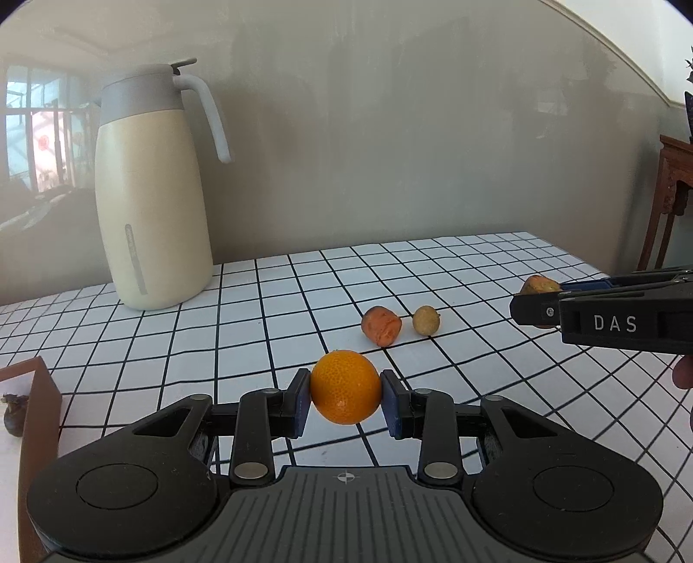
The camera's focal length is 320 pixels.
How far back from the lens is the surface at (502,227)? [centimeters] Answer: 58.7cm
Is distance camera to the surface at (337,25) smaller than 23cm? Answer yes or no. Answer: No
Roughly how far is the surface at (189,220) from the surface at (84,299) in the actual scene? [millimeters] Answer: 213mm
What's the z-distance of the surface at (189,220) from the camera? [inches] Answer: 12.5in
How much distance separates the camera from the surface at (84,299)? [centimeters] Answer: 34.4cm
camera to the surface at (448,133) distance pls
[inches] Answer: 18.6in
